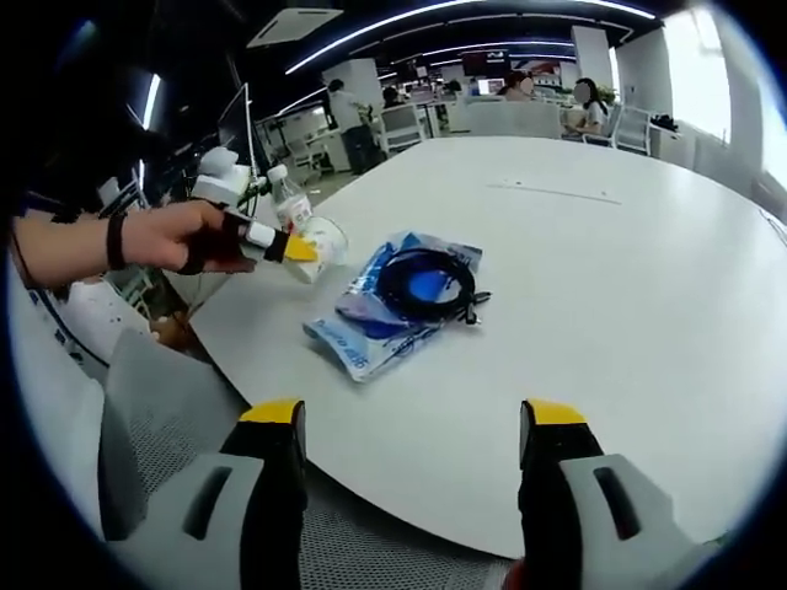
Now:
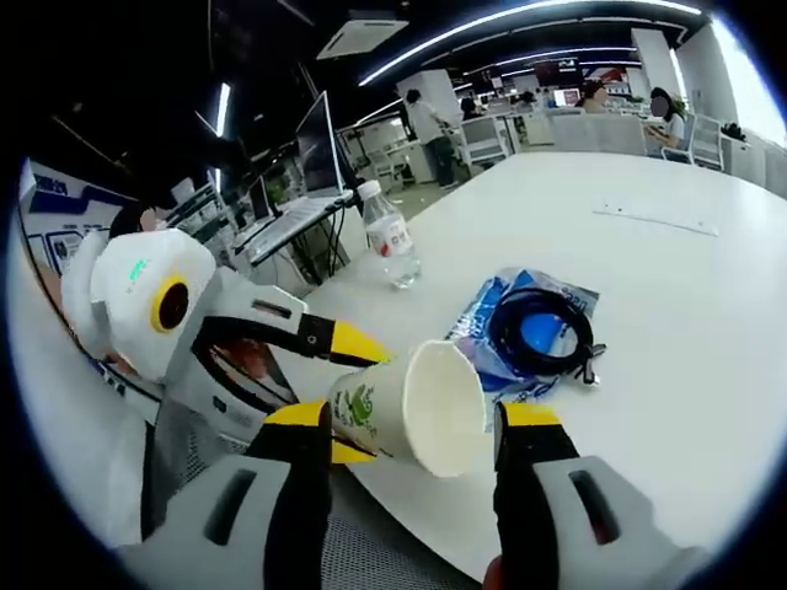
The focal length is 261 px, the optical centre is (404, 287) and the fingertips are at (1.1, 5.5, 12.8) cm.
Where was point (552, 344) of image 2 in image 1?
[438, 295]
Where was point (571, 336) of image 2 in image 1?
[455, 287]
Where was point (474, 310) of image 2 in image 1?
[366, 272]
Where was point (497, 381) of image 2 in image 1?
[384, 328]
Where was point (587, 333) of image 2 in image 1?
[470, 283]
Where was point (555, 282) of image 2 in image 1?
[441, 242]
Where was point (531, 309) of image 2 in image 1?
[419, 267]
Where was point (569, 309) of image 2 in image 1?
[454, 264]
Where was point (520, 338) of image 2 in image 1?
[408, 291]
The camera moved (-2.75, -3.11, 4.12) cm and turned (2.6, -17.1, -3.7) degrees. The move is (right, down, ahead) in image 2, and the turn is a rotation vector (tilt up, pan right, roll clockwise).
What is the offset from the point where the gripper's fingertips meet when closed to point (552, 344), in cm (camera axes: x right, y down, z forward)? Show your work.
Same point in image 1: (438, 295)
Lens distortion: too large to triangulate
Estimated depth ≈ 22.8 cm
Right of the camera ≈ 14.9 cm
Down from the camera ≈ 5.8 cm
Offset = (right, down, depth) − fingertips = (14.9, 5.8, 22.8) − (1.1, 5.5, 12.8) = (13.8, 0.3, 10.0) cm
Between the fingers? no
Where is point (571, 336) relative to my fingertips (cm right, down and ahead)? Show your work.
Same point in image 1: (455, 287)
Lens distortion: too large to triangulate
Estimated depth ≈ 22.6 cm
Right of the camera ≈ 17.2 cm
Down from the camera ≈ 5.0 cm
Offset = (right, down, depth) − fingertips = (17.2, 5.0, 22.6) − (1.1, 5.5, 12.8) = (16.1, -0.5, 9.8) cm
Between the fingers? no
